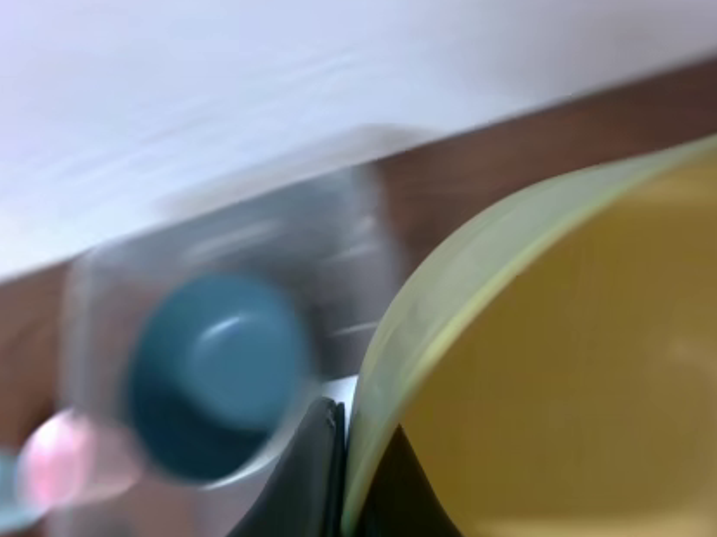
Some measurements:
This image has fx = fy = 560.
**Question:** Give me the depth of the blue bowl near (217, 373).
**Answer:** Around 50.2 centimetres

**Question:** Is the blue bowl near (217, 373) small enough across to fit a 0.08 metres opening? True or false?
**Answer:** False

